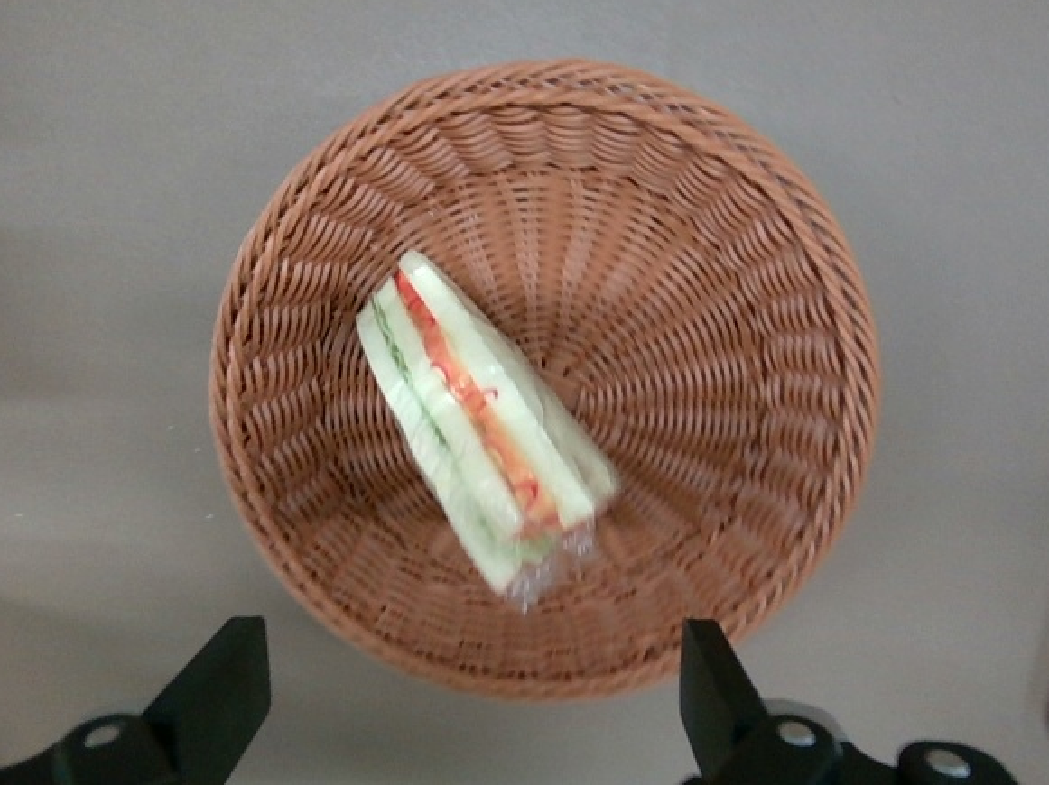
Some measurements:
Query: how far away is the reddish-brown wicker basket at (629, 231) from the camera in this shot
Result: 0.326 metres or so.
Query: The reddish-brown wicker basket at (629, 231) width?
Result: roughly 0.287 metres
